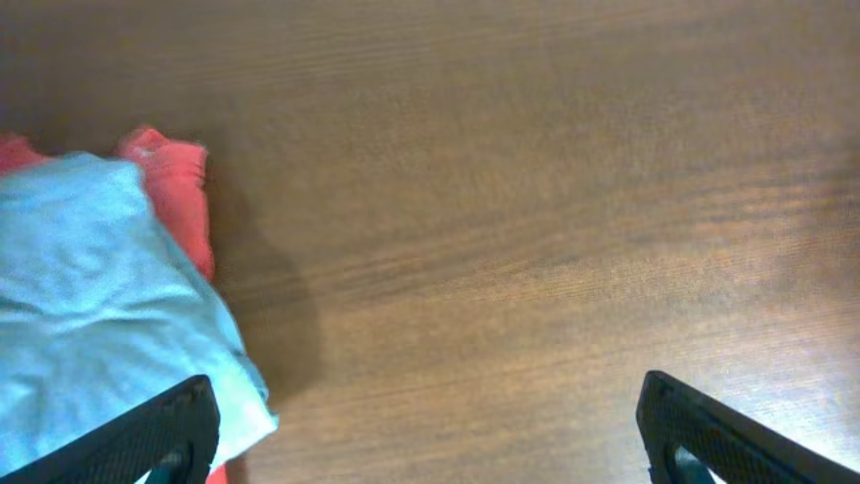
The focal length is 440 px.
Give me the fingertip distance to the small red shirt at pixel <176, 190>. [m] Answer in JSON.
Answer:
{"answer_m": 0.249}
Give me the fingertip distance to the bunched grey-blue shirt at pixel <94, 309>. [m] Answer in JSON.
Answer:
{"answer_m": 0.222}
